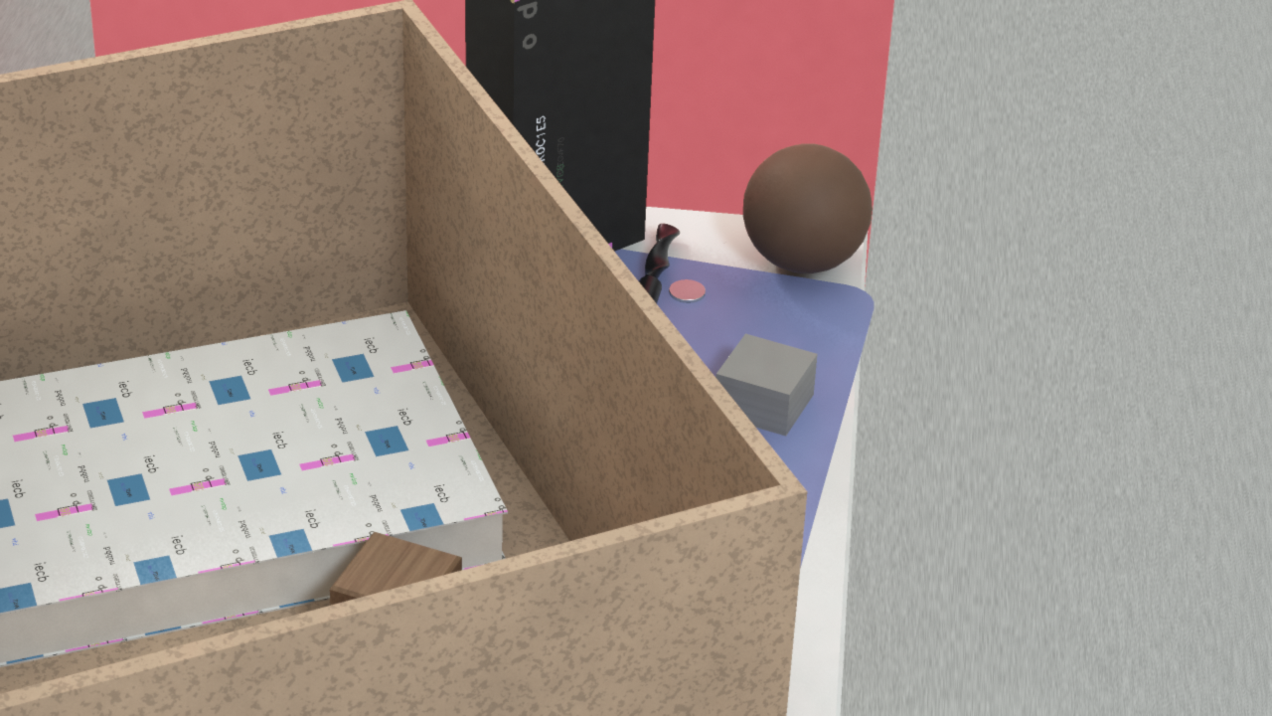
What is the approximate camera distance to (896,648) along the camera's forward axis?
2150 mm

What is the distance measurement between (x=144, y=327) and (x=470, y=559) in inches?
8.75

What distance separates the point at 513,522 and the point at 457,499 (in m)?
0.04

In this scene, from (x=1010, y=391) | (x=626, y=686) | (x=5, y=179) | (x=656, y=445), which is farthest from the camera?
(x=1010, y=391)

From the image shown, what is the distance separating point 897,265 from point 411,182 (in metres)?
1.36

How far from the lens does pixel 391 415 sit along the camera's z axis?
4.005ft

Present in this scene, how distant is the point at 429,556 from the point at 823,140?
728mm

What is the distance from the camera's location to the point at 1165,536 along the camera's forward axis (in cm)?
227.8

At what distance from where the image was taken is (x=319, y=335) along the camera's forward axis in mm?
1269

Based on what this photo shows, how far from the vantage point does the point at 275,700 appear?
0.91 m

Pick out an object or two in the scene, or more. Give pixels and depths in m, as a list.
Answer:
- coin (687, 291): 1.364 m
- ball (807, 208): 1.340 m

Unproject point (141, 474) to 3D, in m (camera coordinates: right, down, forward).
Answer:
(-0.219, 0.052, 1.179)

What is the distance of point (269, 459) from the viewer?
1.19m

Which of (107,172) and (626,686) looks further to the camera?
(107,172)

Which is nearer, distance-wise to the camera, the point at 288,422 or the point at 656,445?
the point at 656,445

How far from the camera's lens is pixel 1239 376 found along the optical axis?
2472 mm

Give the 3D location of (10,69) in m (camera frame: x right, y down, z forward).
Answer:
(-0.668, -0.308, 2.849)

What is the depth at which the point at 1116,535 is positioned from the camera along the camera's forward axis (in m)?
2.28
